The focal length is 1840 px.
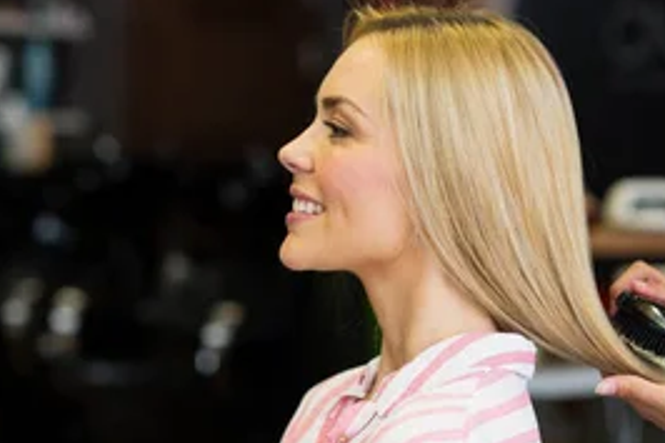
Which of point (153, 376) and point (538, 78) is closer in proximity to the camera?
point (538, 78)

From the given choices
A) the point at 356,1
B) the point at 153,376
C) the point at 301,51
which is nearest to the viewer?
the point at 356,1

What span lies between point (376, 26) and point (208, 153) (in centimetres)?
731

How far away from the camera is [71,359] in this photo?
6.32m

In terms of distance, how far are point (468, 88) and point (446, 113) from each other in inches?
1.0

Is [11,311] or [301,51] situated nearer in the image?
[11,311]

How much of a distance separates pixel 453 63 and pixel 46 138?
21.0 feet

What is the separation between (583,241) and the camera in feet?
4.71

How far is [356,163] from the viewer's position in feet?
4.72

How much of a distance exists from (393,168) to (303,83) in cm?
763

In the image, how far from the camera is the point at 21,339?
6.50m

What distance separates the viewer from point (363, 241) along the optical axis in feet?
4.73

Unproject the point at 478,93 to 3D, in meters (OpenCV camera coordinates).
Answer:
(0.11, -0.10, 1.41)

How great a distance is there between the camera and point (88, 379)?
6.28 m

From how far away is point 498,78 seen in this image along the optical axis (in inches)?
55.5

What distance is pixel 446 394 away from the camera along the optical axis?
1.37 meters

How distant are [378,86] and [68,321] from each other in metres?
5.06

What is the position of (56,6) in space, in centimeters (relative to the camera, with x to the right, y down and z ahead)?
(-121, -94, 811)

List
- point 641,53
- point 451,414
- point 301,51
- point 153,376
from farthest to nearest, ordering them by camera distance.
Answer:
point 301,51 → point 641,53 → point 153,376 → point 451,414

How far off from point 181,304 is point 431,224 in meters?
4.81

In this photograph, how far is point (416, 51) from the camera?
56.5 inches

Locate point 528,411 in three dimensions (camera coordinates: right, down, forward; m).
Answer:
(0.15, 0.15, 1.40)

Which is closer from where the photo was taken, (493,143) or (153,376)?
(493,143)
